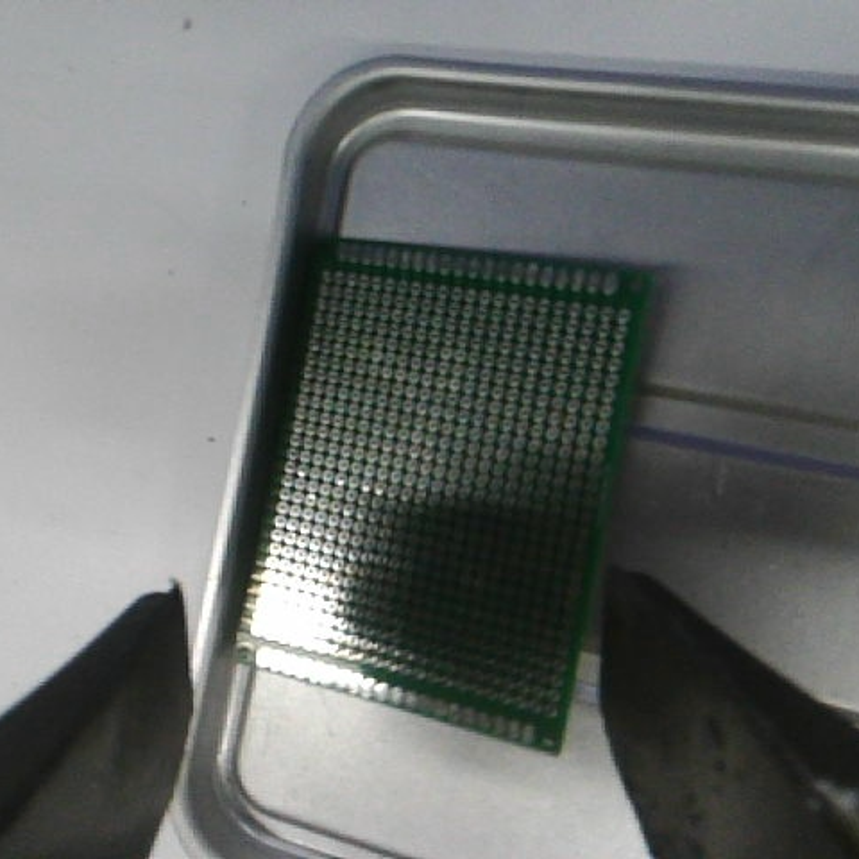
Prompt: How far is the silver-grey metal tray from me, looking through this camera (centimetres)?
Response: 14.4 centimetres.

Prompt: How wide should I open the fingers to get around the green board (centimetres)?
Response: Around 6.0 centimetres, I'd say.

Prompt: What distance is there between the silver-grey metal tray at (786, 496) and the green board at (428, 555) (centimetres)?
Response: I get 6.0 centimetres.

